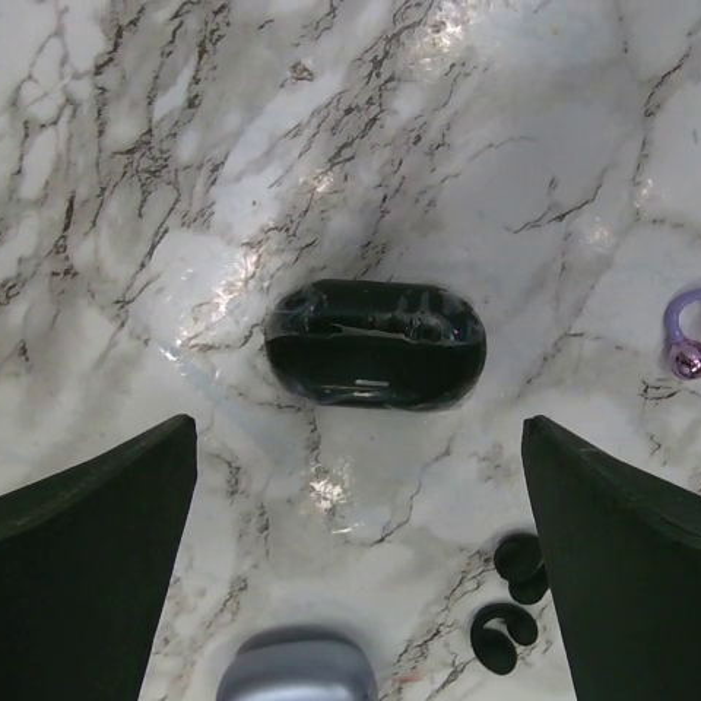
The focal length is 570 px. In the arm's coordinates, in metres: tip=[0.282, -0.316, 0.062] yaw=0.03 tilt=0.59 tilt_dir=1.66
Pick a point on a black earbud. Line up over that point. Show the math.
Black earbud: pixel (491, 646)
Spot straight below the gripper: (365, 400)
Error right in the image ~ 0.047 m
Error up in the image ~ -0.109 m
Image right, in the arm's axes = (cos(yaw), sin(yaw)) = (cos(0.03), sin(0.03)) = (1.000, 0.030)
Image up, in the arm's axes = (-sin(yaw), cos(yaw)) = (-0.030, 1.000)
Move = error right * image right + error up * image up = 0.047 * (1.000, 0.030) + (-0.109) * (-0.030, 1.000) = (0.050, -0.108) m
Goal = tip + move = (0.282, -0.316) + (0.050, -0.108) = (0.332, -0.424) m
Distance to move = sqrt(0.050**2 + (-0.108)**2) = 0.119 m
Lined up before moving (within 0.02 m)? 0.119 >= 0.02, so no
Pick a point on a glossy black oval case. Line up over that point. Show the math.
Glossy black oval case: pixel (355, 343)
Spot straight below the gripper: (365, 400)
Error right in the image ~ -0.001 m
Error up in the image ~ 0.017 m
Image right, in the arm's axes = (cos(yaw), sin(yaw)) = (cos(0.03), sin(0.03)) = (1.000, 0.030)
Image up, in the arm's axes = (-sin(yaw), cos(yaw)) = (-0.030, 1.000)
Move = error right * image right + error up * image up = -0.001 * (1.000, 0.030) + 0.017 * (-0.030, 1.000) = (-0.002, 0.017) m
Goal = tip + move = (0.282, -0.316) + (-0.002, 0.017) = (0.280, -0.299) m
Distance to move = sqrt((-0.002)**2 + 0.017**2) = 0.017 m
Lined up before moving (within 0.02 m)? 0.017 < 0.02, so yes
